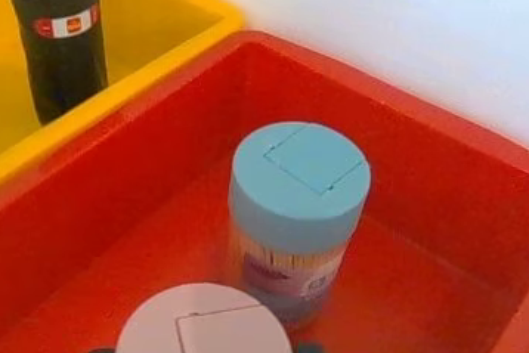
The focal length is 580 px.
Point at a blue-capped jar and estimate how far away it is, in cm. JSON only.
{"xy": [300, 183], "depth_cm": 20.1}
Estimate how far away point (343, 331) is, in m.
0.255
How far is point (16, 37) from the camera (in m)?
0.382
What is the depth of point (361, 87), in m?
0.259
